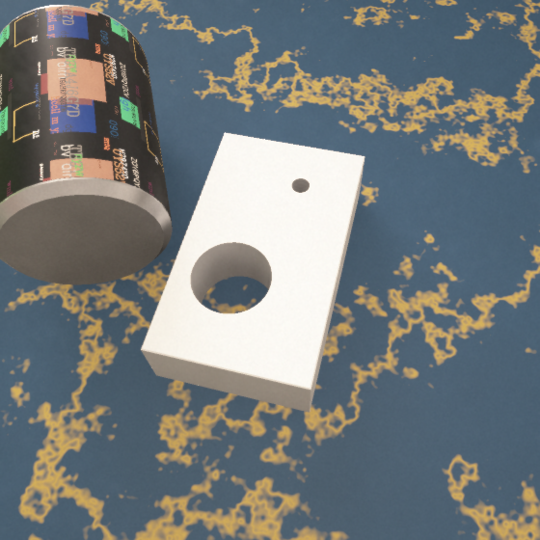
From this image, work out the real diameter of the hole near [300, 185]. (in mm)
8
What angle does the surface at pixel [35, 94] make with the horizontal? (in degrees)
10
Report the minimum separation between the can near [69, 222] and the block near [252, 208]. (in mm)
6
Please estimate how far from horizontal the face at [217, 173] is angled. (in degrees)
0
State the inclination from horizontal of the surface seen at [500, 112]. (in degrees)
0
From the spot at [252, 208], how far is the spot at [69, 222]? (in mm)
77
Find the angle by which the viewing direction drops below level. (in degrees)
60
